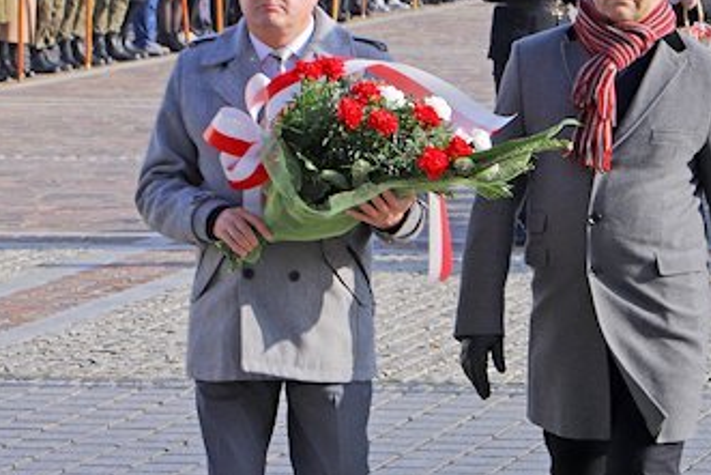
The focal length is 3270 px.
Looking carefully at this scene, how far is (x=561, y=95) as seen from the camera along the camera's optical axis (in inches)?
271

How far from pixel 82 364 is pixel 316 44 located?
16.9 feet

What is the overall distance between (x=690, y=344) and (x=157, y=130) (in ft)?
4.03

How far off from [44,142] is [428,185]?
14423 millimetres

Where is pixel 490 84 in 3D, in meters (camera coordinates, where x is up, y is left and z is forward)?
(1.14, -1.01, 24.44)

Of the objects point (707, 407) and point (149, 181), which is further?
point (707, 407)

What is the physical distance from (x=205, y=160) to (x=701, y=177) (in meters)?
1.05

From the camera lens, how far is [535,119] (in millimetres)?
6921

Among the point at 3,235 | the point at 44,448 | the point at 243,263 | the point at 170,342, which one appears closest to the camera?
the point at 243,263

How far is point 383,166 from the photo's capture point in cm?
653

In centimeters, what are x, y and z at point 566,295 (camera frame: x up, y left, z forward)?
(-12, -44, 685)

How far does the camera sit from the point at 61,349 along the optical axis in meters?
12.3

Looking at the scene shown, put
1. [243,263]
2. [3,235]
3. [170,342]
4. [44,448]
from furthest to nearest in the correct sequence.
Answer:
1. [3,235]
2. [170,342]
3. [44,448]
4. [243,263]

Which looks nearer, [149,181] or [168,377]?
[149,181]

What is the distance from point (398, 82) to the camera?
6.66 meters

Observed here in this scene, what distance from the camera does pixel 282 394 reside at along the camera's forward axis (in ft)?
25.6

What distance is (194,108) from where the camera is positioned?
273 inches

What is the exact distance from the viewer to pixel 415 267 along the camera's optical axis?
577 inches

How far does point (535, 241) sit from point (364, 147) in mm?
568

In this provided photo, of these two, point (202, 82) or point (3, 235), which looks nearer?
point (202, 82)

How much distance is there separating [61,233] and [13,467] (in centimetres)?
615

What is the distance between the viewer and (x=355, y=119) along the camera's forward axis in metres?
6.50

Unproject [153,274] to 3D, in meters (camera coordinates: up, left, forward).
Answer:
(-0.16, 0.89, 14.47)
